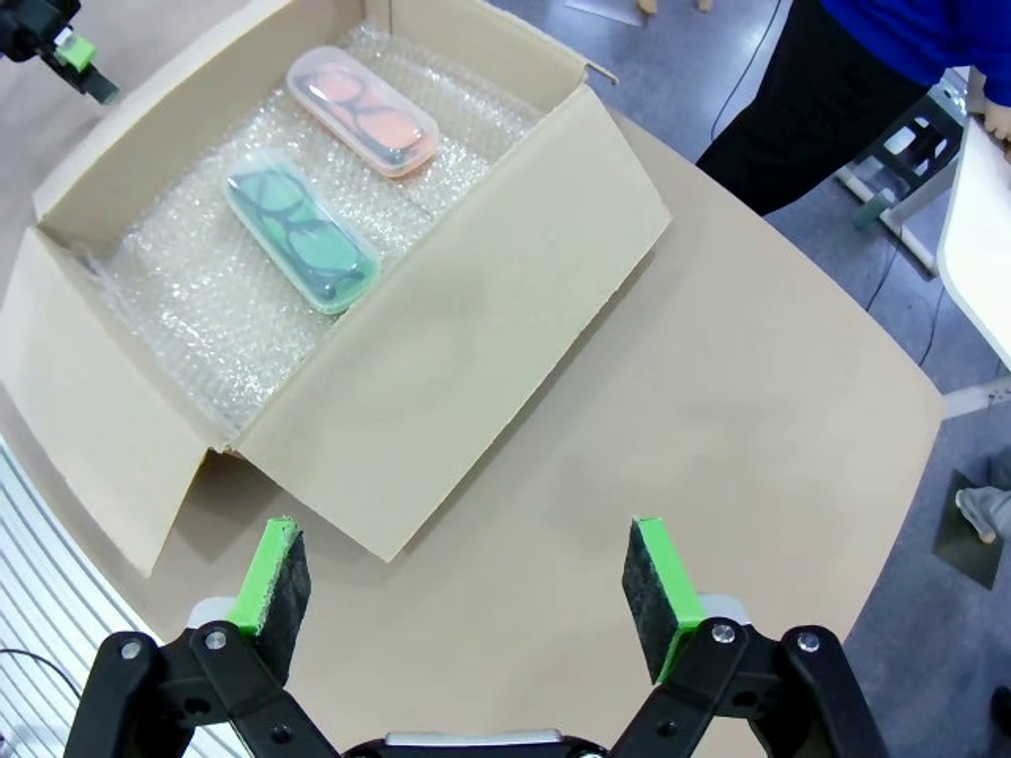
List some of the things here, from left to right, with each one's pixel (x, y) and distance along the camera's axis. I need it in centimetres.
1. clear bubble wrap: [215, 313], 39.7 cm
2. green glasses case: [323, 256], 39.4 cm
3. open cardboard box: [408, 390], 33.8 cm
4. white table: [733, 394], 43.6 cm

